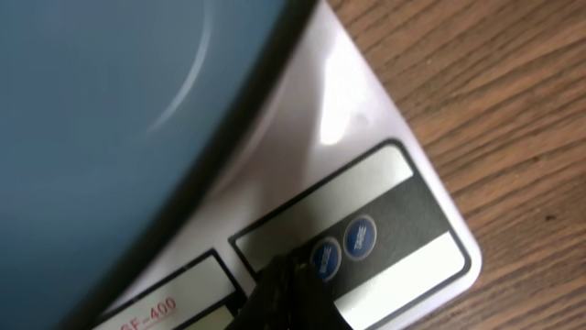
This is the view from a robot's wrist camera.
how far do I still have to push forward to be even with the white scale near (328, 188)
(in centimeters)
1.7 centimetres
The white scale near (328, 188): how far above or below the gripper axis, as the wrist camera sees it?
(a) down by 2.1 centimetres (b) up by 2.1 centimetres
b
Looking at the image, is the white scale near (328, 188) situated on the gripper's left or right?
(a) left (b) right
b
